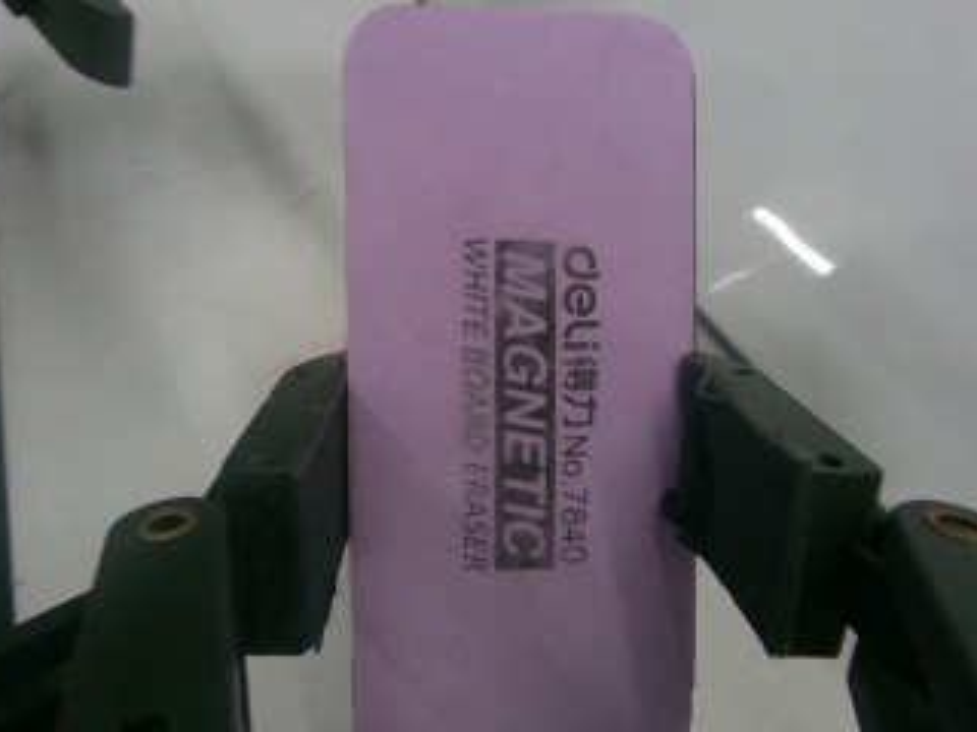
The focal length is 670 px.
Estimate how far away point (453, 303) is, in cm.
9.3
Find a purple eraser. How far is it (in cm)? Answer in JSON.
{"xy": [523, 172], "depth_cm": 9.2}
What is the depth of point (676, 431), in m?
0.096
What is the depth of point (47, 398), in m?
0.211
